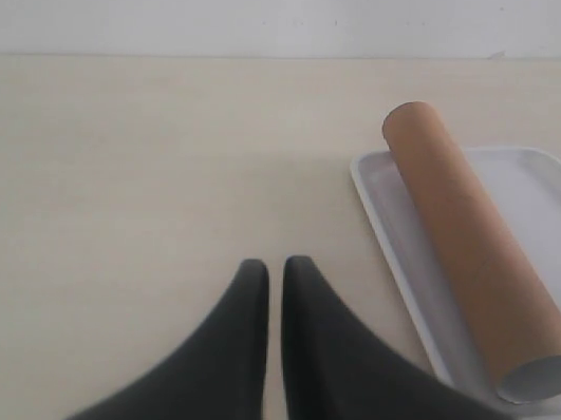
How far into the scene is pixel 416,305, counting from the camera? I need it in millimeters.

346 mm

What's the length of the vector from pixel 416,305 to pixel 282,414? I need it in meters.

0.114 m

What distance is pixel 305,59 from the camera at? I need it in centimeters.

66.0 cm

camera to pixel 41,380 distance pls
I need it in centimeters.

29.6 cm

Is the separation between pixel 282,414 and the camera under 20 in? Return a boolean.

True

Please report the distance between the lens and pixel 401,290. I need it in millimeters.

356 mm

